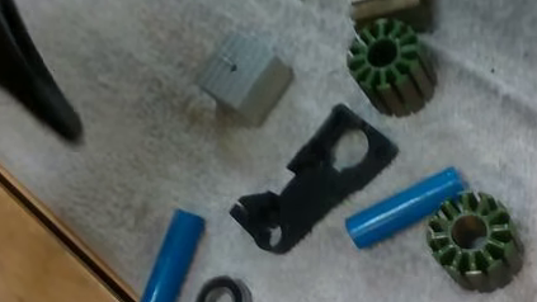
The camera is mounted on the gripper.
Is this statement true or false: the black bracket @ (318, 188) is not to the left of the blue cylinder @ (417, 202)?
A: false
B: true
A
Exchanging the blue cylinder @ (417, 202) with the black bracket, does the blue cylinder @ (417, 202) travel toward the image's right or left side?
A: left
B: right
A
